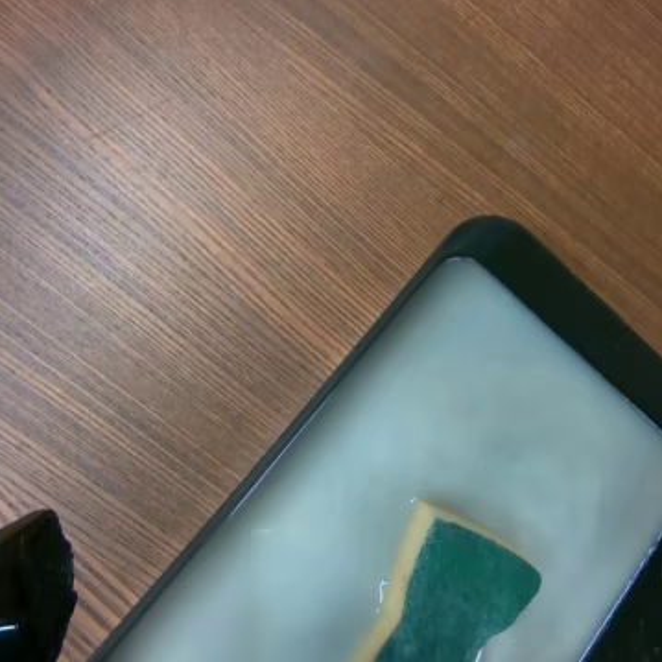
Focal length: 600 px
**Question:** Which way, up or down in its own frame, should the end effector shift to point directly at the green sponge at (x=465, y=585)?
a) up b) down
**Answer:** b)

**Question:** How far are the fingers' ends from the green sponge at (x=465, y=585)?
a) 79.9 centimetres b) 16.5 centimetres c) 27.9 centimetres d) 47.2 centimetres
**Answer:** b)

